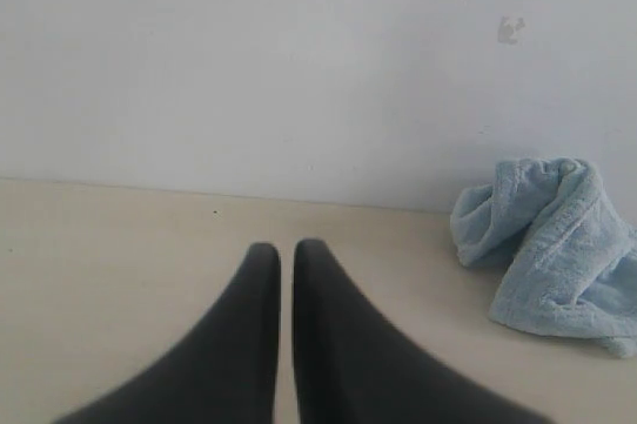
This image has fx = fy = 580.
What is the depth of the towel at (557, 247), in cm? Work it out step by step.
Real size ≈ 14.9 cm
Edge pixels: (557, 160), (557, 335)
Size in pixels = 335 − 160 = 175 px
Depth = focal length × real size / size in pixels = 580 × 14.9 / 175 = 49.4 cm
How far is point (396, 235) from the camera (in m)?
0.649
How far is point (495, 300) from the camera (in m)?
0.523
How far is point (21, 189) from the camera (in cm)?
66.5
